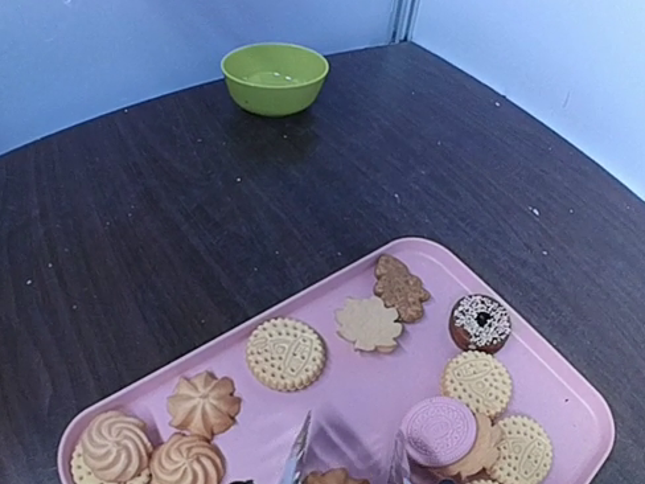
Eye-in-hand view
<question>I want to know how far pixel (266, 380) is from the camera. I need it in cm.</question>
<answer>25.4 cm.</answer>
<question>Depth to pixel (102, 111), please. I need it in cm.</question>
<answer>51.1 cm.</answer>
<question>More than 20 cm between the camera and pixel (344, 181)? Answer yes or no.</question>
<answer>Yes.</answer>
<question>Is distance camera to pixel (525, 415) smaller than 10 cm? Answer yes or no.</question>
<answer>No.</answer>
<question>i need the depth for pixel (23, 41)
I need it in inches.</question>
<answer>15.4 in.</answer>
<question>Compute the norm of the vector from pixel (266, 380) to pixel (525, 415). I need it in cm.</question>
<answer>16.9 cm.</answer>
